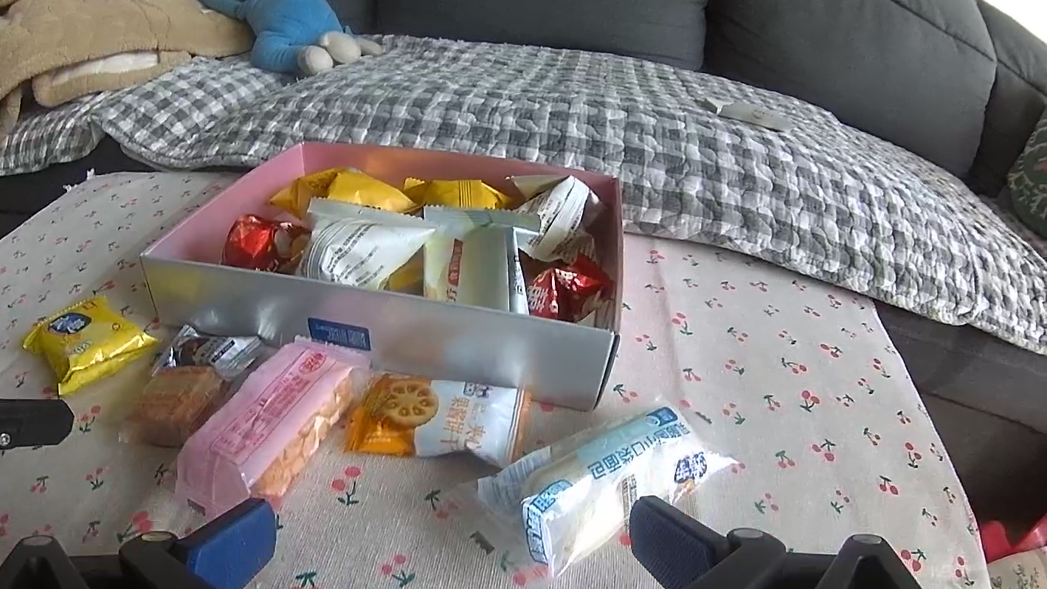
Q: If the arm swaps the places of the brown wafer pack at <173, 393> and the orange-and-white cracker pack at <439, 419>, which way does the brown wafer pack at <173, 393> travel in the image, right or left?
A: right
Q: Tap the brown wafer pack at <173, 393> on its right side, camera view. Does the brown wafer pack at <173, 393> end up farther or closer, relative to the white-blue bread pack at <598, 489>?
A: farther
Q: With the camera looking straight north, which compass direction, west or east, leads from the orange-and-white cracker pack at <439, 419> toward the white-blue bread pack at <598, 489>?
A: east
